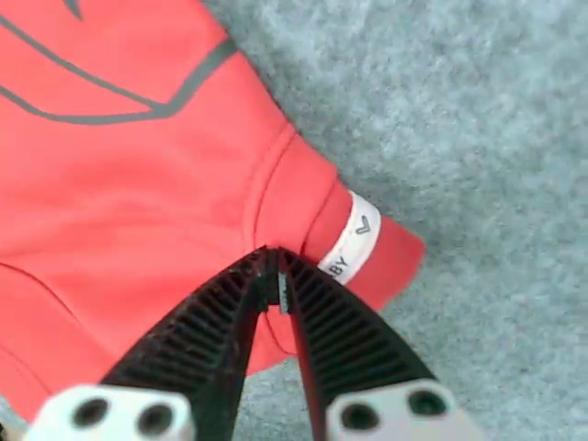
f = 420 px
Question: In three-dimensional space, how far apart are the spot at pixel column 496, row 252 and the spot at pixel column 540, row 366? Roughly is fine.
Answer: around 0.06 metres

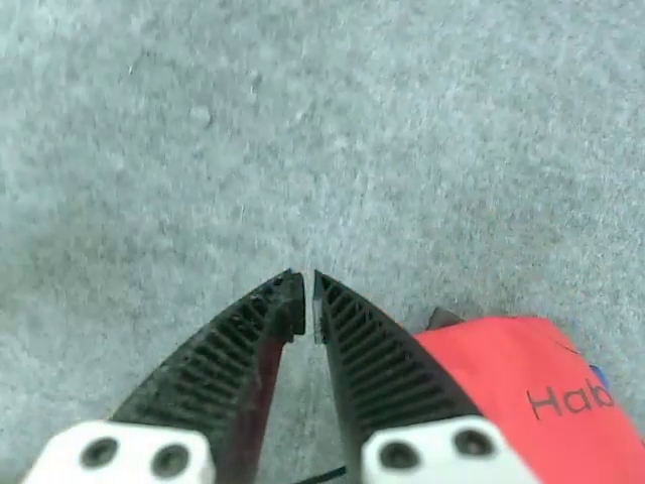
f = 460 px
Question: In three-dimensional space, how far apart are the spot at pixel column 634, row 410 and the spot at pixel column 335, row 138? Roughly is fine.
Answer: around 0.30 metres

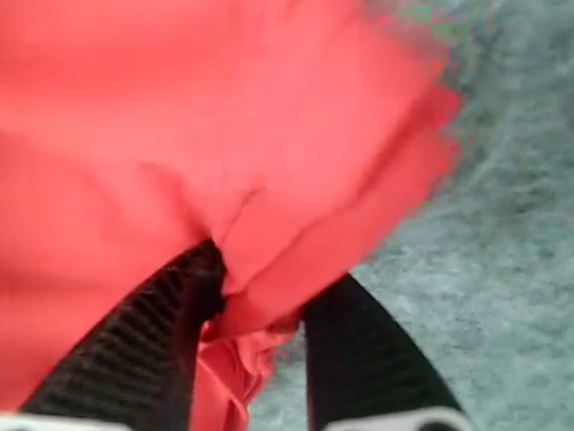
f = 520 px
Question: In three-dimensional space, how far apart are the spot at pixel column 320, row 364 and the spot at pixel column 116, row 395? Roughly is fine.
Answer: around 0.04 metres

